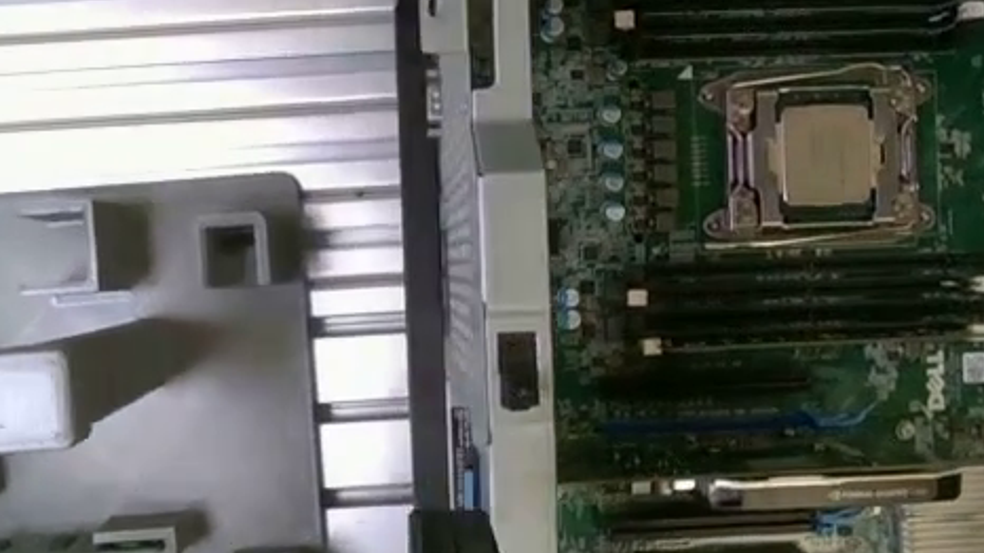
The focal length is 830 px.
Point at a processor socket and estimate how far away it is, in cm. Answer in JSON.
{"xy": [822, 155], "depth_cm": 35.2}
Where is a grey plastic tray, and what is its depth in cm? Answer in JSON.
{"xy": [72, 374], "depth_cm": 23.8}
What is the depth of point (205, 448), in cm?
37.4
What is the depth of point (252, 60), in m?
0.38
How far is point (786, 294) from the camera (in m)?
0.36
